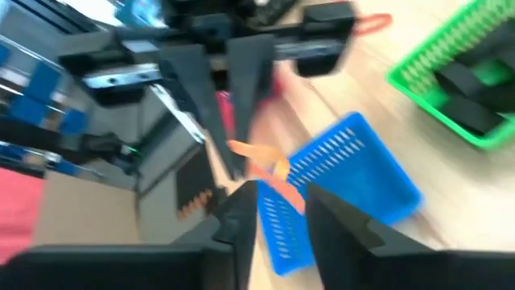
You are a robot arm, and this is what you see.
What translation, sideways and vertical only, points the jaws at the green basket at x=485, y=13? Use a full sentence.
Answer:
To aim the arm at the green basket at x=485, y=13, jog it 20.5 cm right and 8.8 cm up.
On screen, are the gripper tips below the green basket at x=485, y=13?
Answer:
Yes.
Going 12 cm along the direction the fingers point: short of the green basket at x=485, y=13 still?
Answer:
Yes
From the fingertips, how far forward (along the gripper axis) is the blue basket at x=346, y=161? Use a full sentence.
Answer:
The forward offset of the blue basket at x=346, y=161 from the gripper's fingertips along the gripper's pointing direction is 19.1 cm.
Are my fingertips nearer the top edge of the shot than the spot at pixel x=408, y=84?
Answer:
No.
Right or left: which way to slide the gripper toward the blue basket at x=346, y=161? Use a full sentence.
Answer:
Aligning the TCP with the blue basket at x=346, y=161 requires a shift to the right.
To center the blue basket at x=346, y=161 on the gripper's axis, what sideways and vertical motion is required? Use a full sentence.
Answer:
To line the gripper up with the blue basket at x=346, y=161 in its own frame, it should move 9.5 cm right and 7.1 cm down.
